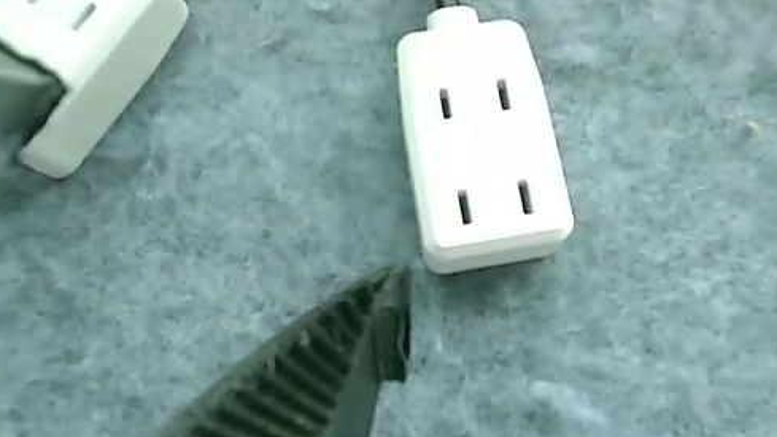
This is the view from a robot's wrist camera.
How broad is the white double socket located at (483, 143)? A rough figure will do. Reply in plain English.
I'd say 3 cm.
What length does the white double socket located at (483, 143) have? A rough figure will do. Reply in plain English.
around 6 cm
Find the depth of the white double socket located at (483, 143). A rough figure will do. Reply in plain English.
It's 14 cm away.
